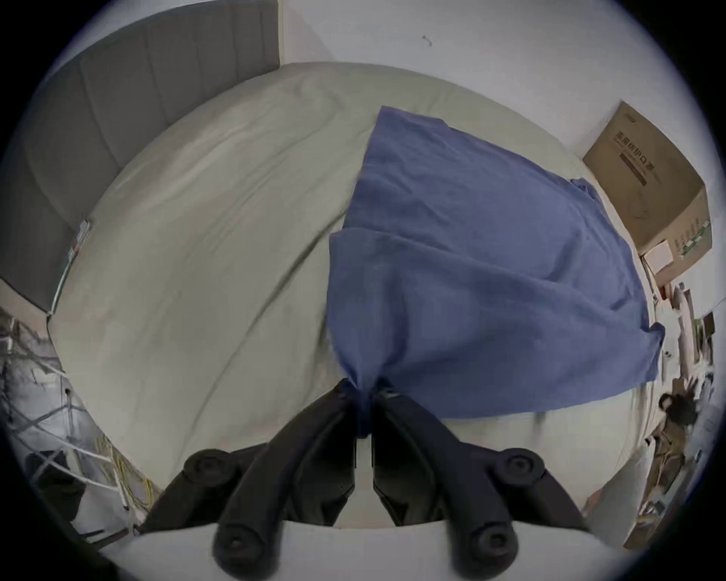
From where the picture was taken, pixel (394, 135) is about 22.9 centimetres away.
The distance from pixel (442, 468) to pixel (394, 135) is 31.1 centimetres.
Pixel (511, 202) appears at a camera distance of 20.4 centimetres.
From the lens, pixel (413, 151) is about 21.7 centimetres away.
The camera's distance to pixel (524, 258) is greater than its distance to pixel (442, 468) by 12.8 centimetres.
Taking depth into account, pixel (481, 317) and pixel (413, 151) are 20.2 centimetres apart.
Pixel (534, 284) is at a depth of 15.0 centimetres.
